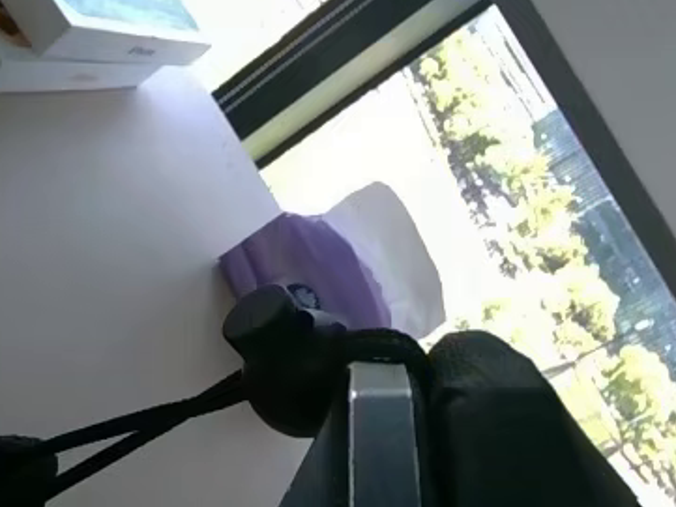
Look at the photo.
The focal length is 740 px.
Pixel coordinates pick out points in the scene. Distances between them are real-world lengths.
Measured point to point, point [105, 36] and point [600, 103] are 63.1 centimeters apart.
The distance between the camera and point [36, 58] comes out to 37.8 centimeters.
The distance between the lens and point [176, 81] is 59.0 centimeters.
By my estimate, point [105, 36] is 40.6 centimeters from the camera.
